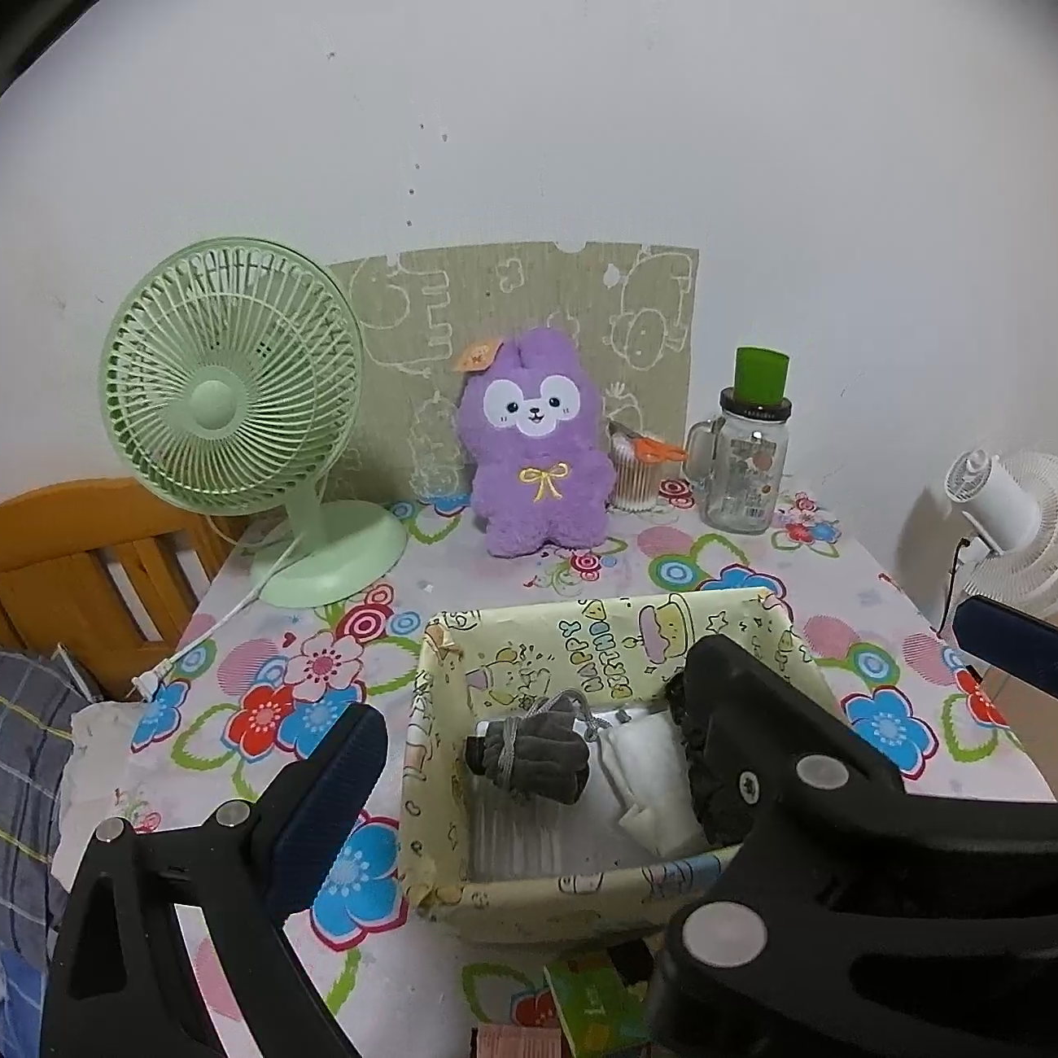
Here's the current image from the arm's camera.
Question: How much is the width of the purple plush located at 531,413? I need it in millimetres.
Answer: About 120 mm, judging by the image.

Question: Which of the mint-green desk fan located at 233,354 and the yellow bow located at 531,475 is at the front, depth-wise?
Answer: The closer one is the mint-green desk fan.

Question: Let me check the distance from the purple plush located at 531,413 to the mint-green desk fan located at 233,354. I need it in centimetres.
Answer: approx 26.8 cm

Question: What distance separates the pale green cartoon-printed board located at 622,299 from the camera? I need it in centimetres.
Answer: Looks like 48.0 cm.

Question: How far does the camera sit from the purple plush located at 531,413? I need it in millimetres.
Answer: Depth: 444 mm.

